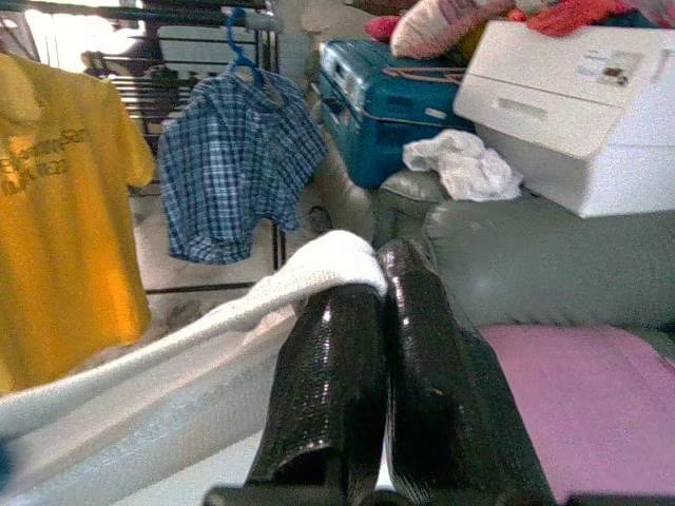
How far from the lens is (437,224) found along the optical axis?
75.6 centimetres

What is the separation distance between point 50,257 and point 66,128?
0.750 feet

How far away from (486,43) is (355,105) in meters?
0.305

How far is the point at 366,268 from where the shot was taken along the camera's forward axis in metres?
0.077

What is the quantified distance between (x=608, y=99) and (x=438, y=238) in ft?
1.081

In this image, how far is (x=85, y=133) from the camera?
2.434ft

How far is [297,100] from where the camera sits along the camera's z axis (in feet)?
2.790

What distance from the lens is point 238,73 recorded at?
760mm

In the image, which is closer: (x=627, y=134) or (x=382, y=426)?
(x=382, y=426)

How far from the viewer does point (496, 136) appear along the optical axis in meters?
0.858

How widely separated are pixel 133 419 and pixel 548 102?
2.660 feet

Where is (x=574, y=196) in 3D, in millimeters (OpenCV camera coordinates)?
(415, -93, 751)

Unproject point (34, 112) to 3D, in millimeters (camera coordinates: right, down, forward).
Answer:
(-471, -212, 654)

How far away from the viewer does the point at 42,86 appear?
663mm

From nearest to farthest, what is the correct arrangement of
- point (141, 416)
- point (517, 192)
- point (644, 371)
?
point (141, 416) → point (644, 371) → point (517, 192)

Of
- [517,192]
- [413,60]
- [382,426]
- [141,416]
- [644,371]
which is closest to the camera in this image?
[382,426]

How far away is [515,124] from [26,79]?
2.675ft

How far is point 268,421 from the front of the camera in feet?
0.199

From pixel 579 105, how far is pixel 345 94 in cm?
56.3

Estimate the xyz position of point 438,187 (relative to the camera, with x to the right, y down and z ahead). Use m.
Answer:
(0.195, -0.122, 0.839)

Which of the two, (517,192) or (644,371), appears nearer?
(644,371)

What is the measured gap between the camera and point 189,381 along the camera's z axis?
0.321 feet

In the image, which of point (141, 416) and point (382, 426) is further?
point (141, 416)
